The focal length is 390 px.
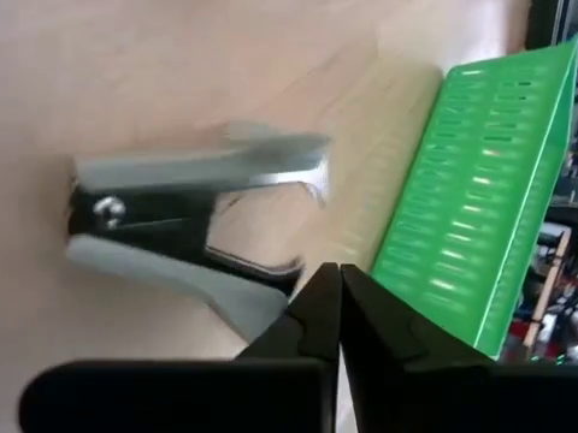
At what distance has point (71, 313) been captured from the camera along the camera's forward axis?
8.3 cm

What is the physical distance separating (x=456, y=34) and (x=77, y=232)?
0.692 feet

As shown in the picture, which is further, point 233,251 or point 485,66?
point 485,66

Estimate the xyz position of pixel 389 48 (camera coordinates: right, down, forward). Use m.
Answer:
(0.041, -0.068, 0.155)

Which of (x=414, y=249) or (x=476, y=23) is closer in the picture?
(x=414, y=249)

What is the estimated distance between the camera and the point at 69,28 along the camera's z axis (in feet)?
0.229

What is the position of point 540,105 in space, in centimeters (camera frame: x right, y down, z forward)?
(10.9, -4.9, 16.4)

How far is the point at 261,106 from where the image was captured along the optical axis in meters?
0.110

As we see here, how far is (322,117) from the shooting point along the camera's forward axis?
132 millimetres

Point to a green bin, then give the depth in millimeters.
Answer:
(482, 197), 167 millimeters

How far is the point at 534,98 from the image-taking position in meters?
0.167

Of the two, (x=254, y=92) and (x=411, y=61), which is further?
(x=411, y=61)

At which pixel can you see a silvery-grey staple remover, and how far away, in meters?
(182,235), 0.086 meters

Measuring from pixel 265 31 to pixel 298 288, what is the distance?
0.088 m

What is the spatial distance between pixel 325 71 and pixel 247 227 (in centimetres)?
5.7

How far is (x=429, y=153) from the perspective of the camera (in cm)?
19.1

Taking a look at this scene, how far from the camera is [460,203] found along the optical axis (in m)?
0.172

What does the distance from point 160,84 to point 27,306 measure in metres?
0.052

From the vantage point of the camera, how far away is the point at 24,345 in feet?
0.255
